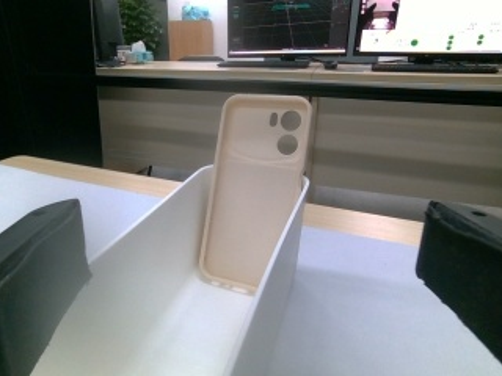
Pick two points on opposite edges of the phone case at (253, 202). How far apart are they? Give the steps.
Real span: about 17.1 cm
Opposite edges: (240, 287), (270, 95)
Span in pixels = sqrt((270 - 240)^2 + (287 - 95)^2) = 194 px
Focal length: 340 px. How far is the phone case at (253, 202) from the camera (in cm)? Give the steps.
Distance from the camera = focal length * real span / span in pixels = 340 * 17.1 / 194 = 30.0 cm
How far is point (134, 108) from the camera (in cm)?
172.0
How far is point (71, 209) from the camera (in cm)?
8.4
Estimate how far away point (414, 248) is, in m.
0.355
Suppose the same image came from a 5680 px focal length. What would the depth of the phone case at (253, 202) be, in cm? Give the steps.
Distance from the camera = focal length * real span / span in pixels = 5680 * 17.1 / 194 = 500.7 cm
